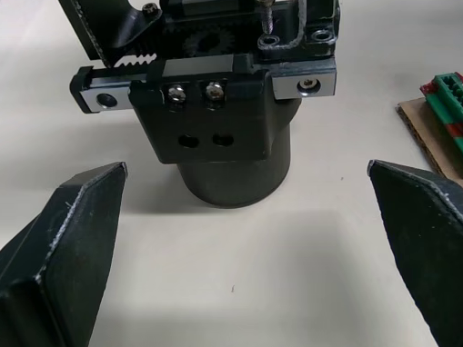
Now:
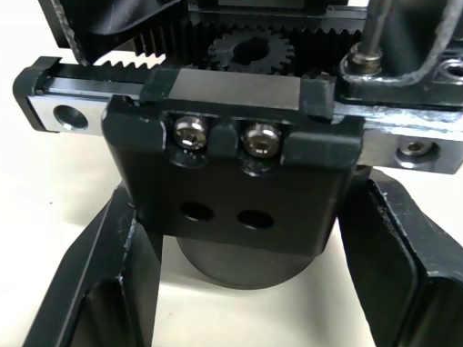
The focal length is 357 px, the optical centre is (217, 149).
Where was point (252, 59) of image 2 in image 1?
[209, 48]
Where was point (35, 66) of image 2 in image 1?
[80, 73]
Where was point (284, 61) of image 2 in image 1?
[229, 46]
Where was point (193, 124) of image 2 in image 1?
[177, 88]
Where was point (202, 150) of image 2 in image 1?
[184, 102]
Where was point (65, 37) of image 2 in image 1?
[97, 52]
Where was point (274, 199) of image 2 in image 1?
[232, 126]
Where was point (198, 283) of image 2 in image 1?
[204, 211]
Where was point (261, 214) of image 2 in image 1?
[228, 139]
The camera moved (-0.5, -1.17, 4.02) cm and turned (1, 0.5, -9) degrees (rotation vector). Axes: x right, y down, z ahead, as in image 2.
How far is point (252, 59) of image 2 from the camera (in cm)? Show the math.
In image 1: (209, 48)
Lens distortion: small
Corrected for the turn = (209, 48) rotated by (-1, -0.5, 9) degrees = (221, 54)
Parallax in x = 221 − 252 = -31 px
Pixels from centre = 221 − 217 = 4 px
Depth = (focal length × move right − pixels from centre × move ahead) / parallax = (357 × (-0.5) − 4 × 4.02) / (-31) = (-178.5 − 16.08) / (-31) = -194.58 / (-31) = 6.3 cm
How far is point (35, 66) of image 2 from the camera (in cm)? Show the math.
In image 1: (80, 73)
Lens distortion: small
Corrected for the turn = (80, 73) rotated by (-1, -0.5, 9) degrees = (90, 59)
Parallax in x = 90 − 35 = 55 px
Pixels from centre = 90 − 217 = -127 px
Depth = (focal length × move right − pixels from centre × move ahead) / parallax = (357 × (-0.5) − (-127) × 4.02) / 55 = (-178.5 − (-510.54)) / 55 = 332.04 / 55 = 6.0 cm
